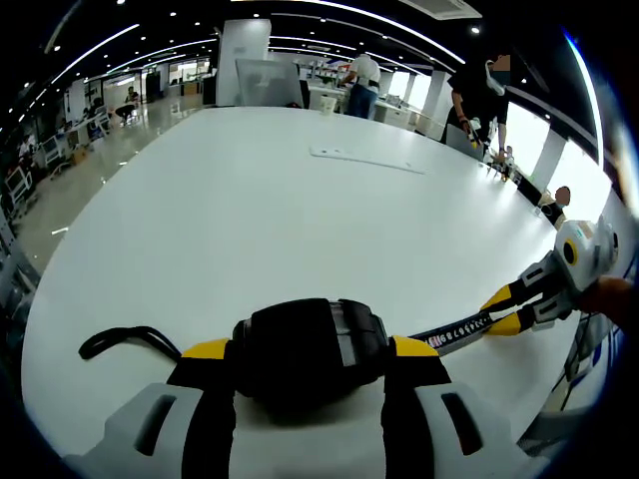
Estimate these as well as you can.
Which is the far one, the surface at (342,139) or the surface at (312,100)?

surface at (312,100)

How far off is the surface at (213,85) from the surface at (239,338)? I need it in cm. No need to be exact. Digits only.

554

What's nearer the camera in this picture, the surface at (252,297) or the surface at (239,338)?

surface at (239,338)

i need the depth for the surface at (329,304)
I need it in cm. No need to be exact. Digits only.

9

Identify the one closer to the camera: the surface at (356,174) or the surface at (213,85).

surface at (356,174)

